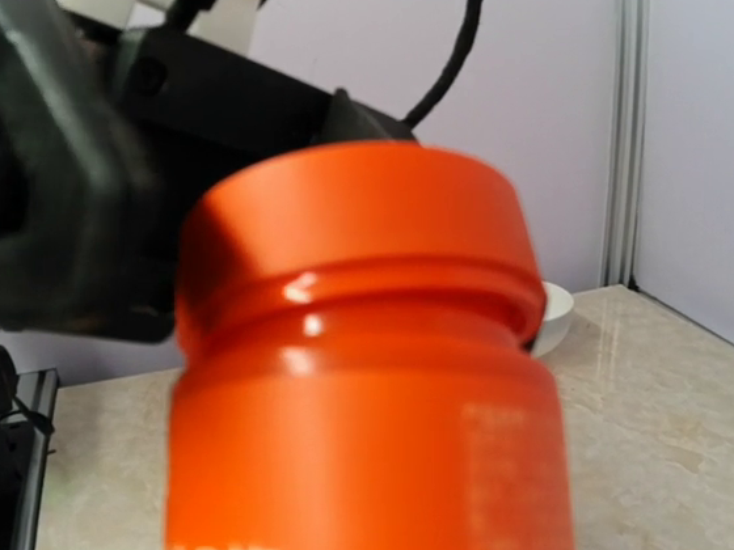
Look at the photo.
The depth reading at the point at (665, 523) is 0.446m.
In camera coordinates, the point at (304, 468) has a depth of 0.061m.
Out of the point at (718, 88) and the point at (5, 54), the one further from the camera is the point at (718, 88).
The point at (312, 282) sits 0.070m from the camera.
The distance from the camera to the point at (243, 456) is 0.064m.
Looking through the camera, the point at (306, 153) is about 0.077m away.
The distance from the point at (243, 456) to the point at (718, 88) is 0.790m.
